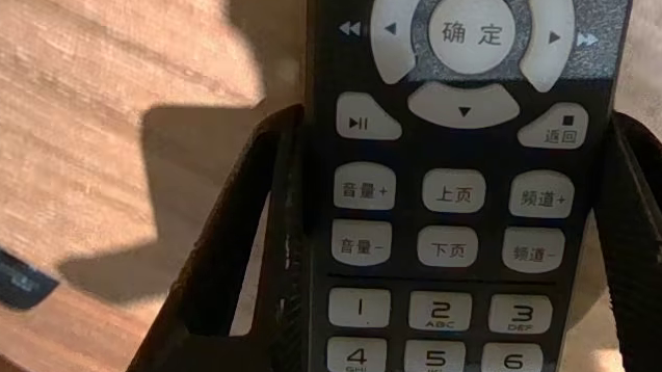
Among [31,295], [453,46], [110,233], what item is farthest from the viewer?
[31,295]

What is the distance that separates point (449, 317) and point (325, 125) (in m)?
0.043

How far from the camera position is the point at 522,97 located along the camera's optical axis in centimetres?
10.9

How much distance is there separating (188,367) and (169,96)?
0.077m

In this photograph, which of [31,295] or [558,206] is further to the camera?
[31,295]

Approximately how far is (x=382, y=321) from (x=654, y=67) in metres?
0.071

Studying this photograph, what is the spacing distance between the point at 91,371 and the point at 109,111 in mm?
208

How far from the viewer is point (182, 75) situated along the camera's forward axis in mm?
139

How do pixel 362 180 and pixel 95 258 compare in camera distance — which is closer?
pixel 362 180

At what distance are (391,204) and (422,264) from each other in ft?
0.043

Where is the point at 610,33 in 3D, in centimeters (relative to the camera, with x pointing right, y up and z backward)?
(4.5, 2.4, -10.4)

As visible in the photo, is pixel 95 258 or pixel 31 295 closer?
pixel 95 258

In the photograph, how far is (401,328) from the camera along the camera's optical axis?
0.413 feet

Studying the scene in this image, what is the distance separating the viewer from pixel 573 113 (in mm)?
109

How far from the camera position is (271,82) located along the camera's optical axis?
0.137 metres

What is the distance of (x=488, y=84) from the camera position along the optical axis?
10.8 cm

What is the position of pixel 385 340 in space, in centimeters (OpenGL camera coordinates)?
(1.0, -2.9, -12.7)

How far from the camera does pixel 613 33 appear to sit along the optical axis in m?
0.104

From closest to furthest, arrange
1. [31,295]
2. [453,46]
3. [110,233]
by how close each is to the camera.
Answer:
[453,46] < [110,233] < [31,295]

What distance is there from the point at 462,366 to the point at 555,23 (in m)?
0.066

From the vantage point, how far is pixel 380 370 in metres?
0.129

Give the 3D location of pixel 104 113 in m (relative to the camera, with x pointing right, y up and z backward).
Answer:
(-0.048, 0.016, -0.145)

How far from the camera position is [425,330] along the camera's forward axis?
12.6 centimetres
